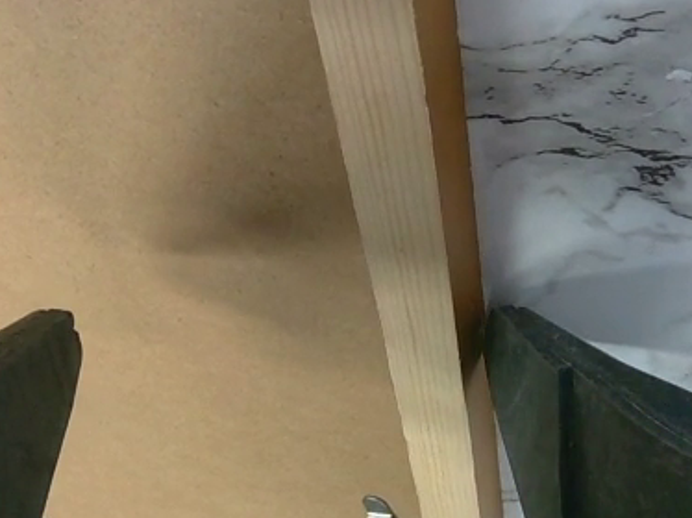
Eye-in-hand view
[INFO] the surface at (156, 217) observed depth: 6.4 inches
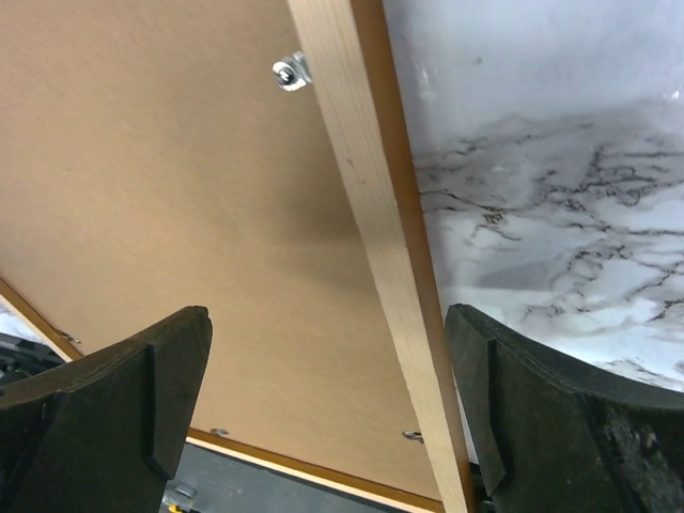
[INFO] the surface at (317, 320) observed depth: 7.8 inches
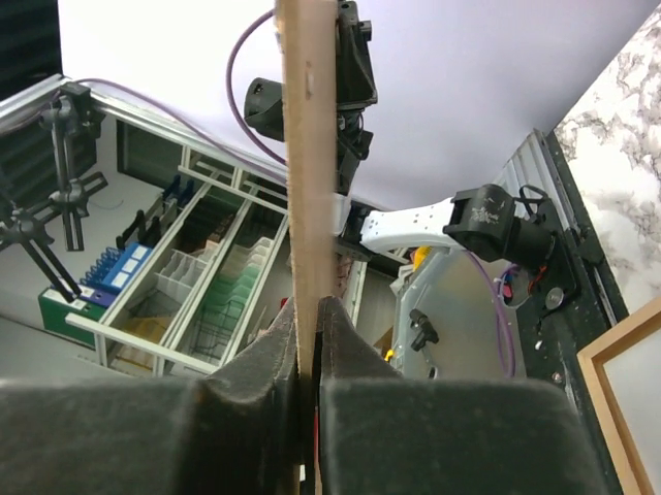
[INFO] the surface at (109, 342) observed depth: 79.8 inches
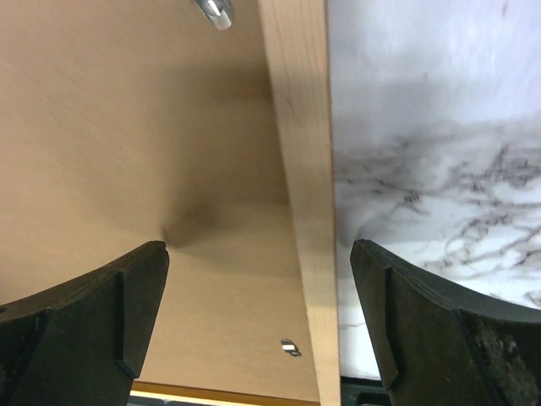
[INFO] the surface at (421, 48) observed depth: 3.8 inches
